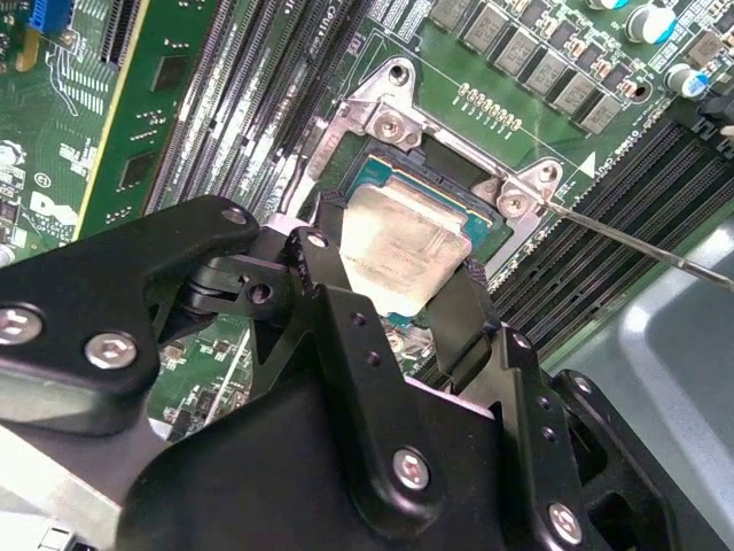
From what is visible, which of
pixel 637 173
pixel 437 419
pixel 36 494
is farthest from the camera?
pixel 637 173

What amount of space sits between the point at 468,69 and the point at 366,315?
3.17 inches

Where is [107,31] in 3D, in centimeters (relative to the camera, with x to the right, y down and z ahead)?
(-6.5, -6.1, 11.4)

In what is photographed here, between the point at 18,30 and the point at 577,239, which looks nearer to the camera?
the point at 18,30

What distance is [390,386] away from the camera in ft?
0.242

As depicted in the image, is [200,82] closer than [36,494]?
No

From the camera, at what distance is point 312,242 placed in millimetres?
110

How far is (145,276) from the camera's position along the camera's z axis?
74 mm

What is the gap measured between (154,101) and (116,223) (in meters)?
0.041

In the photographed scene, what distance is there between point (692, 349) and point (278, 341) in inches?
5.30

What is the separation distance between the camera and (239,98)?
130 mm

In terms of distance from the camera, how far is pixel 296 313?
97mm

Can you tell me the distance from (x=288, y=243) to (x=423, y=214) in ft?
0.149

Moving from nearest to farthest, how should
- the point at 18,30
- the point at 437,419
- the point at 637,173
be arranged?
the point at 437,419
the point at 18,30
the point at 637,173

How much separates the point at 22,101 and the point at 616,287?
0.204m

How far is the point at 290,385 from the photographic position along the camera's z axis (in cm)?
7.5

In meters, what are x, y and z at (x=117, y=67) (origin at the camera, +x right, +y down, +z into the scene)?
(-0.065, -0.054, 0.118)

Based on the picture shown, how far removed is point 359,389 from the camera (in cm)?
6.9

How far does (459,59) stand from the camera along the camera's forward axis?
12.5cm

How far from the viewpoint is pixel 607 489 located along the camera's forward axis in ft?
0.297

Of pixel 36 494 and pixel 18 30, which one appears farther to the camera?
pixel 18 30

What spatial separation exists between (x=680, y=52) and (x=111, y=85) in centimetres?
16.0

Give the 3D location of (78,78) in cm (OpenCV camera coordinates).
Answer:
(-8.3, -5.6, 13.0)
